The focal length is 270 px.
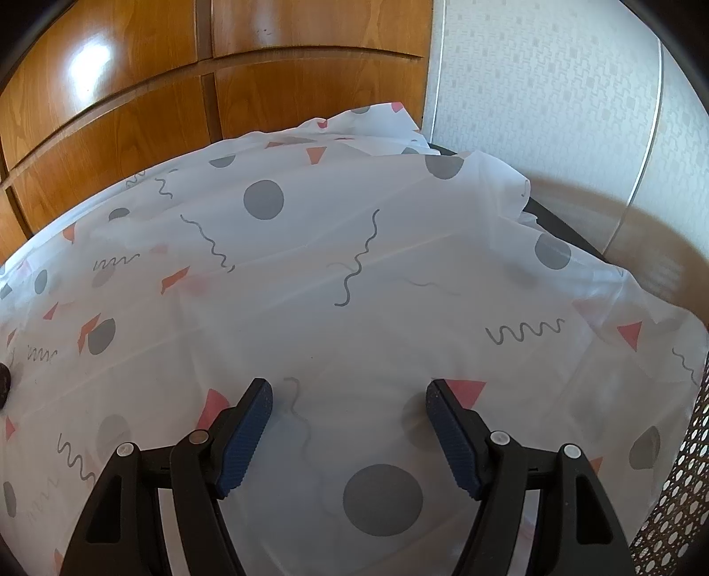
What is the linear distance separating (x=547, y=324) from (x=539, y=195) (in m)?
0.300

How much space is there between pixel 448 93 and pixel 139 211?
0.526 meters

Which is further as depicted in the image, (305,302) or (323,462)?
(305,302)

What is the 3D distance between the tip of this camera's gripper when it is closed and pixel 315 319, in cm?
4.1

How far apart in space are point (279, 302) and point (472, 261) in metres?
0.137

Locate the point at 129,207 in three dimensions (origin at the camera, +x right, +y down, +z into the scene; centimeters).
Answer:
(-23.8, -11.0, 20.9)

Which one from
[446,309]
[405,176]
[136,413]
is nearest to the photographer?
[136,413]

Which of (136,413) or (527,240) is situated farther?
(527,240)

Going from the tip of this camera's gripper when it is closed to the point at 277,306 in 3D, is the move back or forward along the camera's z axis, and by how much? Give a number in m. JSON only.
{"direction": "forward", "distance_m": 0.024}

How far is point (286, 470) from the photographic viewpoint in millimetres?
97

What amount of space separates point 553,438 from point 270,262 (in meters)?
0.203

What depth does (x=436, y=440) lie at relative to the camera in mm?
106

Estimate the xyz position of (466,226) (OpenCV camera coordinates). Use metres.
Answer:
(0.093, -0.065, 0.192)

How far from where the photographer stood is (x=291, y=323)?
14.6cm

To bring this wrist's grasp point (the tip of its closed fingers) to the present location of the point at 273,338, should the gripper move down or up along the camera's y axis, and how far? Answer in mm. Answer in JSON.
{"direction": "up", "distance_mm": 21}

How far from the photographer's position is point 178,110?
249 millimetres

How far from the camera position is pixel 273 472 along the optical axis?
0.313ft

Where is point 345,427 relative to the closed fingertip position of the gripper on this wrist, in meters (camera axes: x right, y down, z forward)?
(-0.002, 0.015, -0.019)

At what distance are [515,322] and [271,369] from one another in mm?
146

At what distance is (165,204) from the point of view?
22.0cm

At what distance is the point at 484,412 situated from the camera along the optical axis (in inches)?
4.46

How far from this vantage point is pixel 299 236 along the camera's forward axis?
19.1cm

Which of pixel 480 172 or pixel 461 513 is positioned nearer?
pixel 461 513

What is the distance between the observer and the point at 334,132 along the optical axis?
0.309 m

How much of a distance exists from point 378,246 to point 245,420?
0.144 metres

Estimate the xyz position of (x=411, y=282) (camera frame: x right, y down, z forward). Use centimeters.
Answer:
(4.0, -1.7, 16.8)

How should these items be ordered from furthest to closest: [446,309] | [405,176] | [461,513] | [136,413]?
[405,176] → [446,309] → [136,413] → [461,513]
